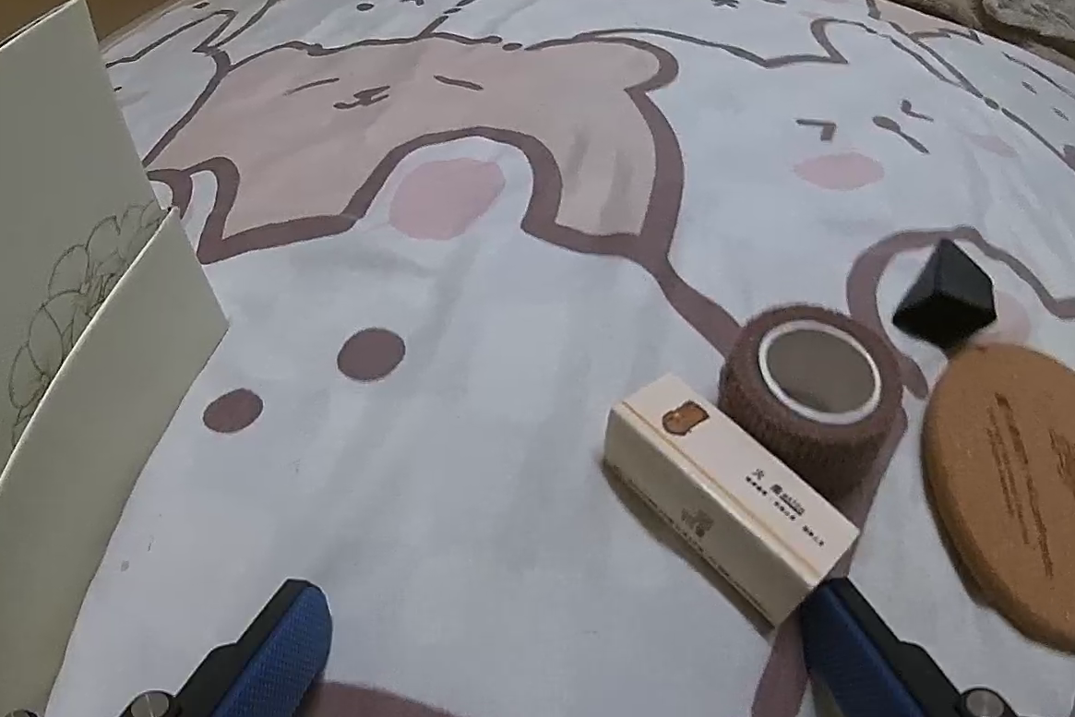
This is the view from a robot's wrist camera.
Q: Do you know how wide the cream rectangular box near x=704, y=474 is?
A: 2.4 cm.
Q: Compute the depth of the cream rectangular box near x=704, y=474 in camera coordinates.
A: 10.8 cm.
